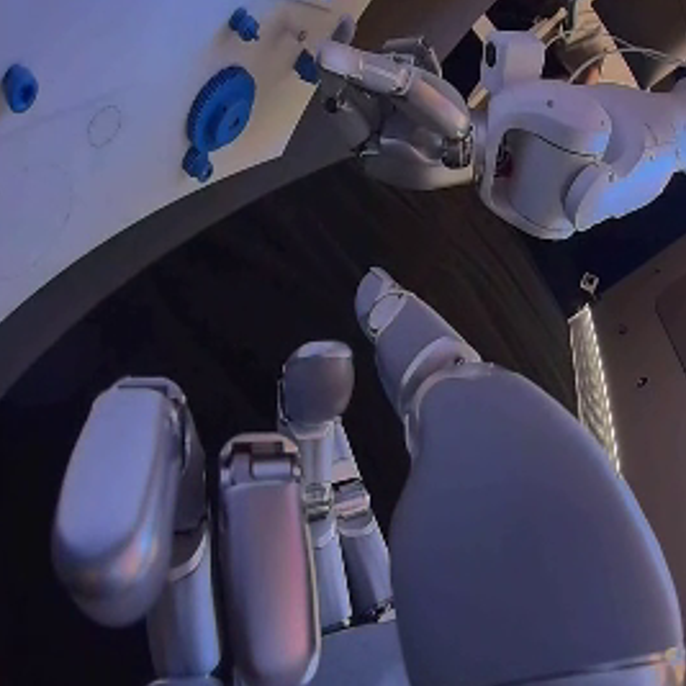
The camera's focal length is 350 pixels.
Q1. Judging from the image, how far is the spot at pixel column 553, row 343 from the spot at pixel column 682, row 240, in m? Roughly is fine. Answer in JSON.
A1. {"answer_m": 1.3}

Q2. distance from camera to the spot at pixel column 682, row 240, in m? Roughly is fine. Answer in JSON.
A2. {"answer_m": 1.8}

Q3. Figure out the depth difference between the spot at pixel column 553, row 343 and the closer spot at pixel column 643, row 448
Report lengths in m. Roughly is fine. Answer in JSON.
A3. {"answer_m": 0.8}

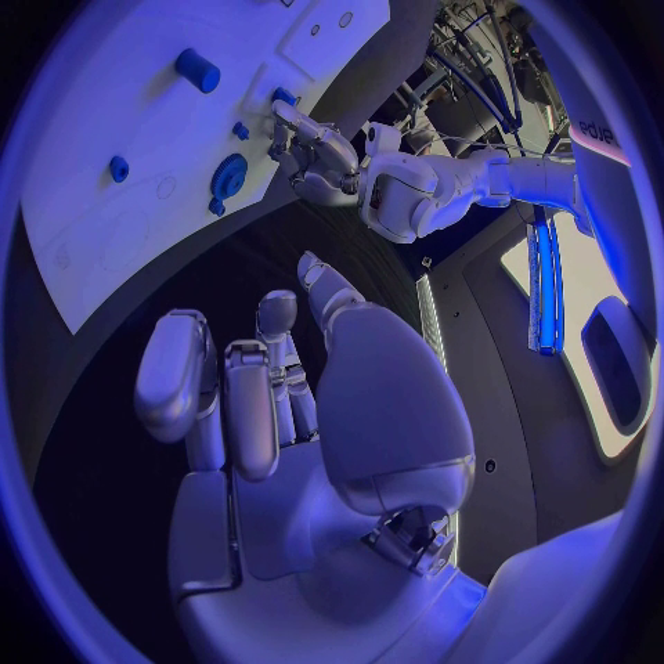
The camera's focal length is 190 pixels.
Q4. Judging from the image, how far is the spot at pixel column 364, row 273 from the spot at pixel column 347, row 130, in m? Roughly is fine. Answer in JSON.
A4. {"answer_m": 1.2}

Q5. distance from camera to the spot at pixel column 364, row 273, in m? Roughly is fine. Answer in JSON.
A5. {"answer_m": 1.6}

